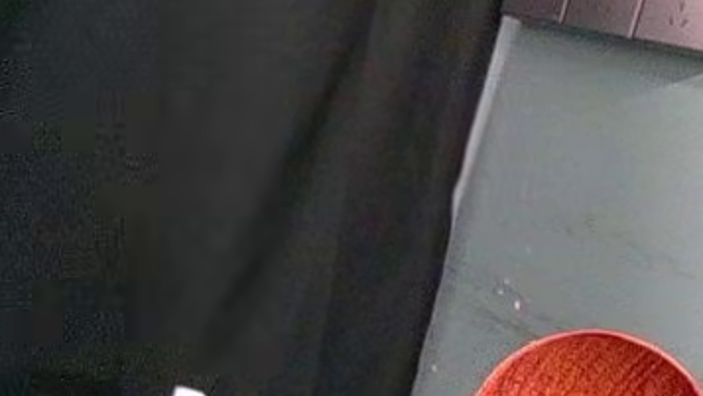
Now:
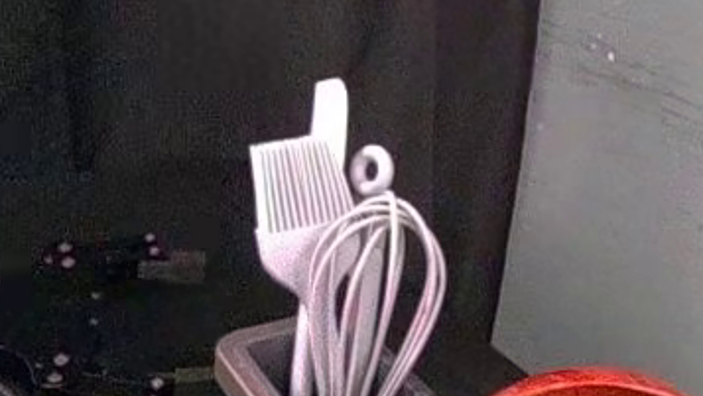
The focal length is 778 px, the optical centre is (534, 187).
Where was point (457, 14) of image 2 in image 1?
[362, 243]
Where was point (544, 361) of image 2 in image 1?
out of view
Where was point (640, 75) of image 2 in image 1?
[547, 329]
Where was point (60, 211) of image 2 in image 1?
out of view
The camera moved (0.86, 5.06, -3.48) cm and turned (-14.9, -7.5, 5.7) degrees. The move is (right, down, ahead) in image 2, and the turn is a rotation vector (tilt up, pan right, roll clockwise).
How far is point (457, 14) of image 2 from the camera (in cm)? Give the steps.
Same point in image 1: (362, 243)
Lens distortion: small
Without the rotation = (362, 243) rotated by (14.9, 7.5, -5.7) degrees = (462, 52)
Parallax in y = 52 - 14 = 38 px
Pixels from centre = 52 - 187 = -135 px
Depth = (focal length * move down - pixels from centre * move ahead) / parallax = (778 * 5.06 - (-135) * (-3.48)) / 38 = (3936.68 - 469.8) / 38 = 3466.88 / 38 = 91.2 cm
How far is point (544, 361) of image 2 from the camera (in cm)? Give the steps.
Same point in image 1: out of view, so can't triangulate
Depth by eye ~ 104.3 cm
